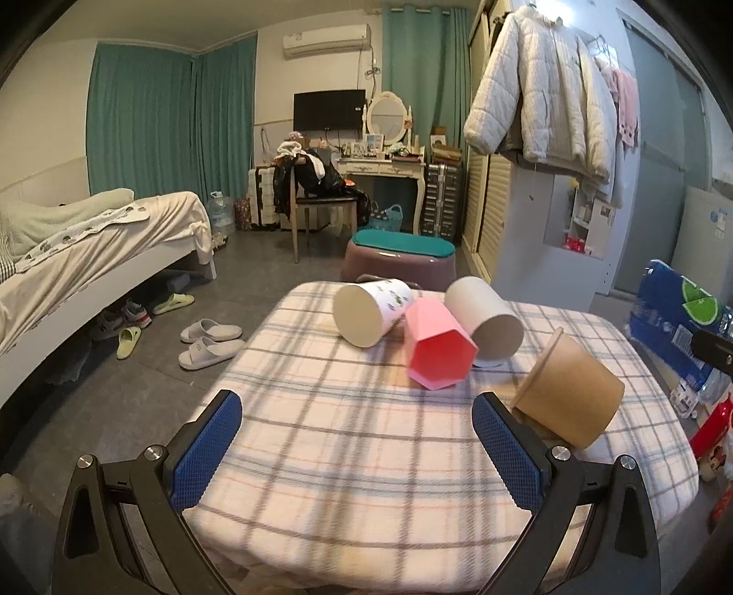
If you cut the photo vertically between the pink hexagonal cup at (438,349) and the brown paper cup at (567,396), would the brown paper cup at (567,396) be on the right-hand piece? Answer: yes
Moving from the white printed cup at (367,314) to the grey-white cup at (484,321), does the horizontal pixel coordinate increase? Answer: yes
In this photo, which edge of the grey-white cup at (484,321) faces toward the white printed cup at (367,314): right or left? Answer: left
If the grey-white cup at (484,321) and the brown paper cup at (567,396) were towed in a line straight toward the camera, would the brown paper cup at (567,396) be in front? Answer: yes
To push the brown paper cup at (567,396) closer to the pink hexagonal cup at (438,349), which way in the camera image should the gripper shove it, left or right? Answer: left
